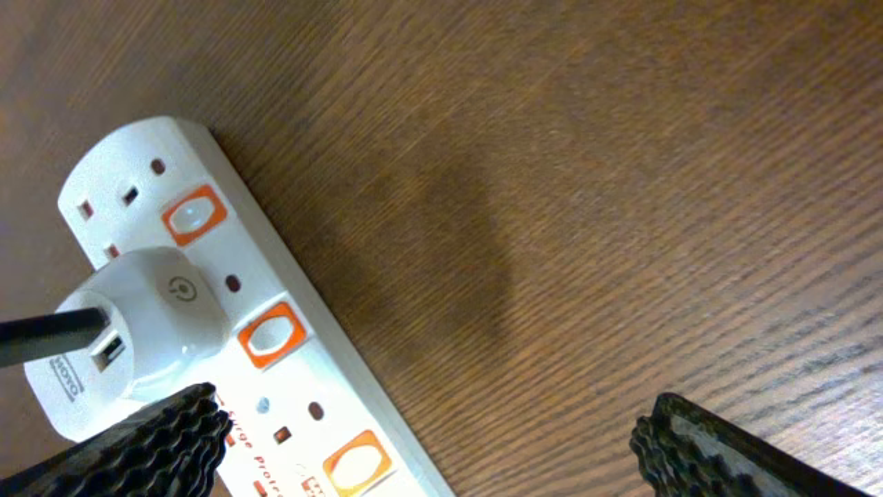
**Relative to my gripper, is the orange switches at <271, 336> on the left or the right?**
left

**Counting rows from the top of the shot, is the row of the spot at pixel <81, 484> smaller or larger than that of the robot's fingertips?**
larger

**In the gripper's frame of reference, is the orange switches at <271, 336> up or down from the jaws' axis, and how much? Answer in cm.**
down by 2.4 cm

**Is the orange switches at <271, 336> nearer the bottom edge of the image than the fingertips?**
no

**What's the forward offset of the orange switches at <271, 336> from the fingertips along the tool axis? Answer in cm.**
5.9 cm

